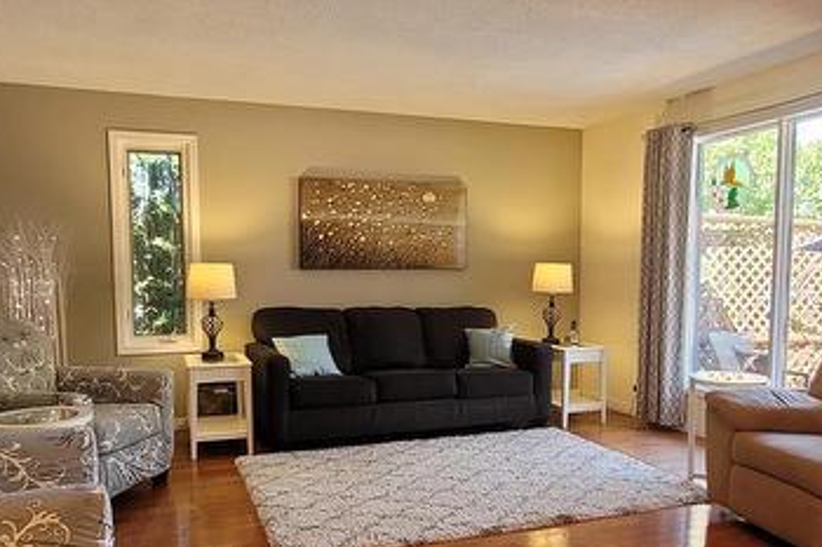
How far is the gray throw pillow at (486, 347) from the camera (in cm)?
507.8
